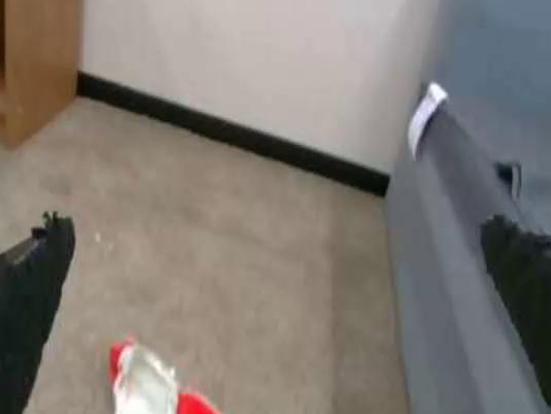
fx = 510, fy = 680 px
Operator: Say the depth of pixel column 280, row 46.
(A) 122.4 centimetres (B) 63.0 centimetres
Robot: A
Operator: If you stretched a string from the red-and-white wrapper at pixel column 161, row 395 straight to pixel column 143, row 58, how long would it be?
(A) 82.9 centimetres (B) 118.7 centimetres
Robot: A
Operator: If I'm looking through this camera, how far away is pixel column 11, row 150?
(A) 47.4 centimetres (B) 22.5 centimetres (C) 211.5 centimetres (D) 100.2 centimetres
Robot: D
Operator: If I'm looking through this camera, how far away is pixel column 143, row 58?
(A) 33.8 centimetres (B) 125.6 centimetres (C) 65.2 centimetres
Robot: B
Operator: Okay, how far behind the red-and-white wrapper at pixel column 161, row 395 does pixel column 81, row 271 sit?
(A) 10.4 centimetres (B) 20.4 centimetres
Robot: B
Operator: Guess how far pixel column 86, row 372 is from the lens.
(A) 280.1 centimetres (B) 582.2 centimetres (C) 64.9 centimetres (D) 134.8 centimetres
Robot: C
